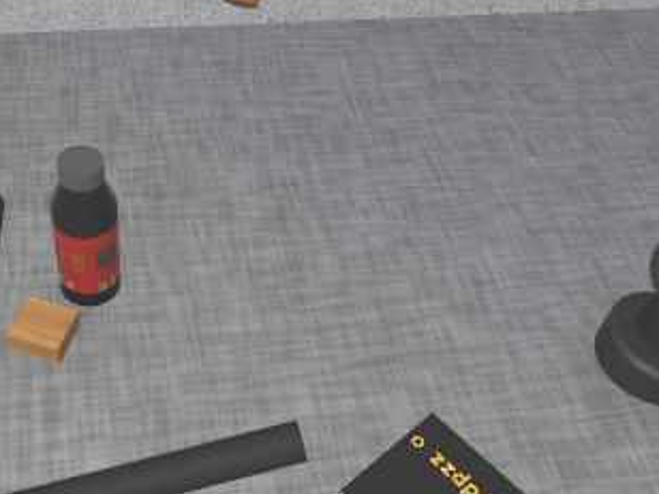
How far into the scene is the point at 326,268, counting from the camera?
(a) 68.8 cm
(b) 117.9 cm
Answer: (a)
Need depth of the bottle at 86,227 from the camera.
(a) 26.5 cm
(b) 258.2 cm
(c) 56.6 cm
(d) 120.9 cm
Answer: (c)
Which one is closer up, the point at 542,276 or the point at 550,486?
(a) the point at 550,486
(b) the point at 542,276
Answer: (a)
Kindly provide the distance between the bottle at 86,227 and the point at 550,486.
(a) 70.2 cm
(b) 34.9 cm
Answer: (b)
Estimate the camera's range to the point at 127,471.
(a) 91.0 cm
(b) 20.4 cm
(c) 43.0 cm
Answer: (c)
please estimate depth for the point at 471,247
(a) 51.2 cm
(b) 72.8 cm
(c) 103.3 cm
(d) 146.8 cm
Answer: (b)
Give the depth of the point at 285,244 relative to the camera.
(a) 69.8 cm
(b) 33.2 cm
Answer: (a)
